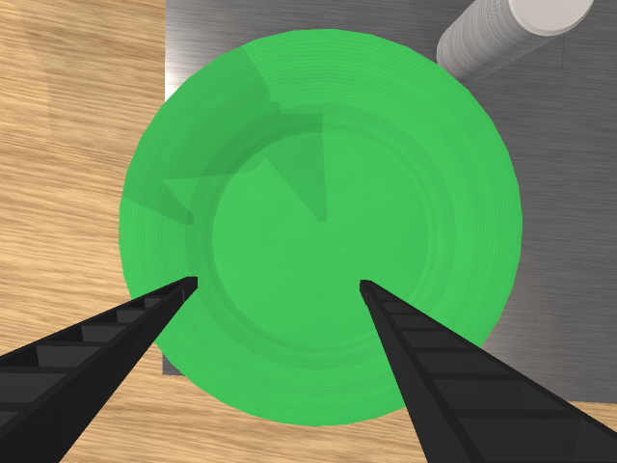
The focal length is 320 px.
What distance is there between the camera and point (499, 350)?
0.650ft

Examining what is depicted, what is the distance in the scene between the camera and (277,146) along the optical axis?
0.171m

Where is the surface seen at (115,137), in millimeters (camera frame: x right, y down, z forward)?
(-106, -51, 175)

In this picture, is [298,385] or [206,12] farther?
[298,385]

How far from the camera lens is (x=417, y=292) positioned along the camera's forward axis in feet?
0.609

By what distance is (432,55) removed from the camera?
169 mm

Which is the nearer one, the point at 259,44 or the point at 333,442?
the point at 259,44

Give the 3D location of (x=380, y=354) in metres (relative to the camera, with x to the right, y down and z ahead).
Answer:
(0.042, 0.072, 0.188)

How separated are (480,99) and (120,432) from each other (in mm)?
294

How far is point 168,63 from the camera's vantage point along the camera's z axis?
167 millimetres

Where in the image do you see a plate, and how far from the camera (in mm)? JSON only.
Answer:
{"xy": [314, 215], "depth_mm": 178}

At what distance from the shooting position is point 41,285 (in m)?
0.188

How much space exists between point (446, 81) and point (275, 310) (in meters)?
0.151

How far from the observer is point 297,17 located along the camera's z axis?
16.5 centimetres

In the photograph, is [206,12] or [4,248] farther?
[4,248]

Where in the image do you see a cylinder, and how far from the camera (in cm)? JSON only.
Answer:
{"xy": [503, 34], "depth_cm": 12.0}

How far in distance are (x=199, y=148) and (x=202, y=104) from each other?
0.83 inches

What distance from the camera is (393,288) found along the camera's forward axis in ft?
0.610

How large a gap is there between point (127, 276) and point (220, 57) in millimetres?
121
